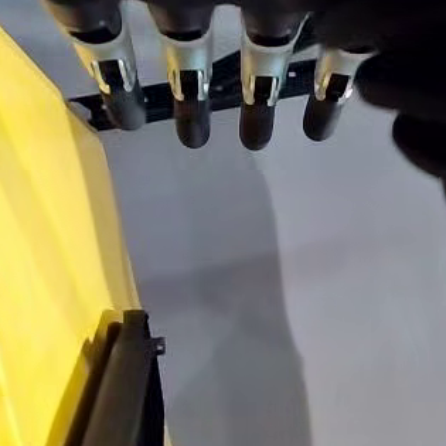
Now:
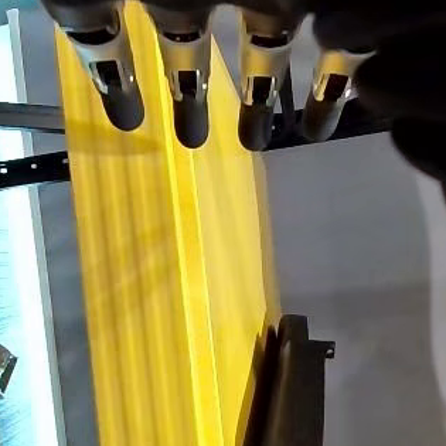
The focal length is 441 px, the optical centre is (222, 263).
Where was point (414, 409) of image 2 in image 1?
[274, 368]
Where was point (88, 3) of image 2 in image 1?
on the gripper
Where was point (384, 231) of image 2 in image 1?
[233, 205]
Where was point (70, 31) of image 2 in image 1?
on the gripper
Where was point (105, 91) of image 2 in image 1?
on the gripper
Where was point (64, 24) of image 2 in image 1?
on the gripper
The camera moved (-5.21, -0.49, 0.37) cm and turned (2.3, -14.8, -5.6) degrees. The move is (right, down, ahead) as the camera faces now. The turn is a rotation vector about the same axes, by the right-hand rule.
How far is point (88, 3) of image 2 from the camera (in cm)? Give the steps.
Match in image 1: it moves with the camera, so can't triangulate
Depth by eye ≈ 8.3 cm
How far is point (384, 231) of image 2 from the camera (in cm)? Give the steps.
Match in image 1: (233, 205)
Lens distortion: small
Corrected for the turn = (233, 205) rotated by (-2.3, 14.8, 5.6) degrees = (355, 228)
Parallax in x = 355 − 384 = -29 px
Pixels from centre = 355 − 222 = 133 px
Depth = (focal length × move right − pixels from centre × move ahead) ÷ parallax = (441 × (-5.21) − 133 × 0.37) ÷ (-29) = (-2297.61 − 49.21) ÷ (-29) = -2346.82 ÷ (-29) = 80.9 cm
